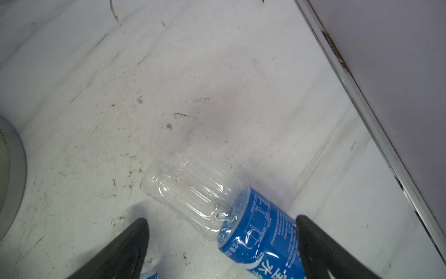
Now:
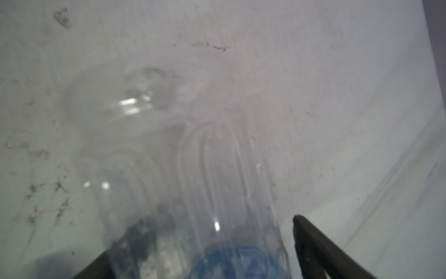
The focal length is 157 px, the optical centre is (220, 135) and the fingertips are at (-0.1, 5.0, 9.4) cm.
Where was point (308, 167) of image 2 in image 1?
[262, 151]
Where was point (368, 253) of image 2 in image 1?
[313, 202]
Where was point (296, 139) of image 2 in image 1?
[253, 136]
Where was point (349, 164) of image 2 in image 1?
[289, 147]
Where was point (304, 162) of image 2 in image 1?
[259, 148]
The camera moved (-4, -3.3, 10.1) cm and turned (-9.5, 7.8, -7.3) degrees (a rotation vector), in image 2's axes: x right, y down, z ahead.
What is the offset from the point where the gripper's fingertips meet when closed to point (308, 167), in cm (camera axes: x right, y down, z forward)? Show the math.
Match in image 1: (262, 151)
Lens distortion: small
With the camera's turn undone = (262, 151) rotated by (9.5, -7.8, 7.3) degrees = (239, 129)
Shift in x = 239 - 308 = -69 px
Pixels from centre = 239 - 220 = 19 px
Depth = (focal length × move right - pixels from centre × move ahead) / shift = (157 × (-4) - 19 × 10.1) / (-69) = (-628 - 191.9) / (-69) = -819.9 / (-69) = 11.9 cm
Right of the camera = (x - centre x) × depth / focal length = (308 - 220) × 11.9 / 157 = 6.7 cm
Down from the camera = (y - centre y) × depth / focal length = (167 - 135) × 11.9 / 157 = 2.4 cm
Offset = (right, down, depth) - fingertips = (6.7, 2.4, 11.9) - (-0.1, 5.0, 9.4) = (6.8, -2.6, 2.5) cm
Would the fingertips close on that exact spot? no
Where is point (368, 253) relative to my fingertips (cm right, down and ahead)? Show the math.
Match in image 1: (313, 202)
Lens distortion: small
With the camera's turn undone = (313, 202) rotated by (9.5, -7.8, 7.3) degrees = (276, 178)
Shift in x = 276 - 368 = -92 px
Pixels from centre = 276 - 220 = 56 px
Depth = (focal length × move right - pixels from centre × move ahead) / shift = (157 × (-4) - 56 × 10.1) / (-92) = (-628 - 565.6) / (-92) = -1193.6 / (-92) = 13.0 cm
Right of the camera ≈ 12.4 cm
Down from the camera ≈ 9.3 cm
Offset = (right, down, depth) - fingertips = (12.4, 9.3, 13.0) - (-0.1, 5.0, 9.4) = (12.5, 4.3, 3.6) cm
Would the fingertips close on that exact spot? no
